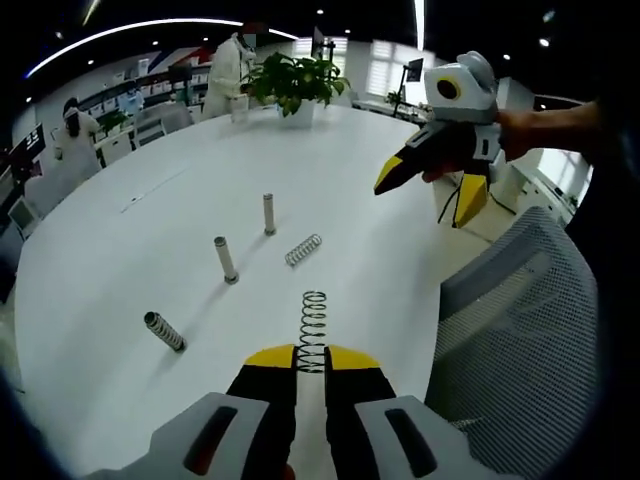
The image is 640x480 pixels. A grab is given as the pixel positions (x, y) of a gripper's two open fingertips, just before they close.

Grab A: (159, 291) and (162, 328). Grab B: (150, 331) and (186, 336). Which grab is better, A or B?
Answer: B

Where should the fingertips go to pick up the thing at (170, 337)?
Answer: [[156, 349], [179, 318]]

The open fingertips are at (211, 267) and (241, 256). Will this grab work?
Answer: Yes

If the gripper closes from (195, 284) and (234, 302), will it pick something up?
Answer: No

